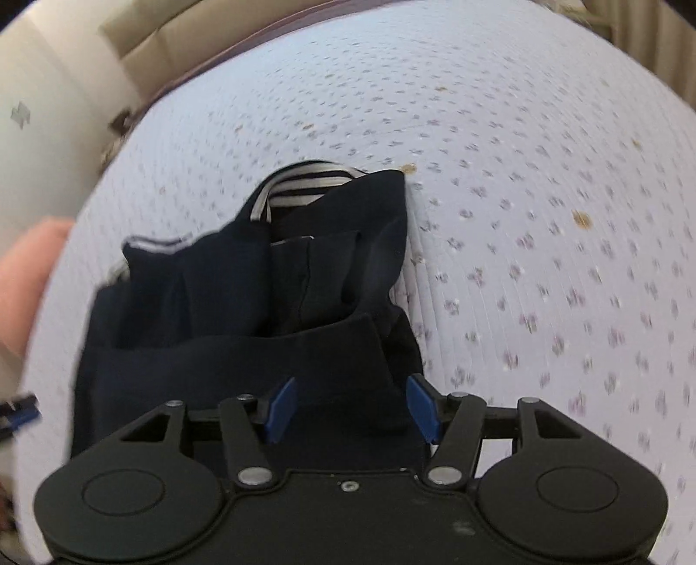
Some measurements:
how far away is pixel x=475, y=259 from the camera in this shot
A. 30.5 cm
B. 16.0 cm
A.
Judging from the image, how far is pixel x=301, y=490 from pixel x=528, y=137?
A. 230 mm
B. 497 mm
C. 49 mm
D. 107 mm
B.
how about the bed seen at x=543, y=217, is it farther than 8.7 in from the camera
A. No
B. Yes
B.
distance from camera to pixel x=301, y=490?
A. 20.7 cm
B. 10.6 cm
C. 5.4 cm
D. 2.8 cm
C.
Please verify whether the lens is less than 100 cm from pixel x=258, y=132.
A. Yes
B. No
A.
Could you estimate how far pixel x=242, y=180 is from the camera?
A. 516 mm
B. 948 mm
A.
